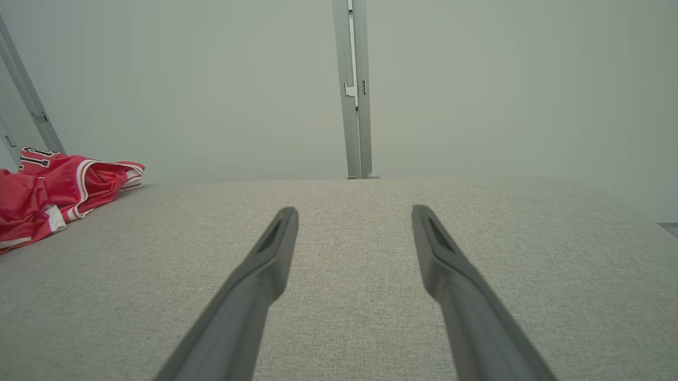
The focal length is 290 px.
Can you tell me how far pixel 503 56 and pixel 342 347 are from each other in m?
0.744

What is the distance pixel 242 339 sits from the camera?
62 millimetres

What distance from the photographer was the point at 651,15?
58.2 centimetres

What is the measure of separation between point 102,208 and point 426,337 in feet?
1.847

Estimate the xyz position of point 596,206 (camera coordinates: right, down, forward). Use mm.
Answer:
(363, 23, 384)

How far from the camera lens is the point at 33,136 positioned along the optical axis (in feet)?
2.923

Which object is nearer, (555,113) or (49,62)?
(555,113)

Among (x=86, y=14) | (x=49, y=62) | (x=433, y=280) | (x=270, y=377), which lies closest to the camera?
(x=433, y=280)

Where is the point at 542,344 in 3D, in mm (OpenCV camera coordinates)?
(158, 120, 212)

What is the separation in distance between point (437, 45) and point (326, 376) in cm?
72.7

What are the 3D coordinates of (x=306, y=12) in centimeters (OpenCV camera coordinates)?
(-7.7, -43.0, 68.4)

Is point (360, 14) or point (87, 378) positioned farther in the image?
point (360, 14)

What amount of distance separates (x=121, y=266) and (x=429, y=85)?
725 mm

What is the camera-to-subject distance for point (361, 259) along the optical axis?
0.310 m

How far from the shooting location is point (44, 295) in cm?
30.6

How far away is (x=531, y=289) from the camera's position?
0.258 m

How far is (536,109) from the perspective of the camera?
0.711 metres

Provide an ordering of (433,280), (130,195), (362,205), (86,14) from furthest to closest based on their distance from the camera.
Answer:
(86,14) > (130,195) > (362,205) > (433,280)

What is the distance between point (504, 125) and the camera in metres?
0.741

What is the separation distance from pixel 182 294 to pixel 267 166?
62.4cm

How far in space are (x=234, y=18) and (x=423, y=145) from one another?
0.591m

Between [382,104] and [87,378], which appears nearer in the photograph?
[87,378]

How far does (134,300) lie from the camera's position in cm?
28.7
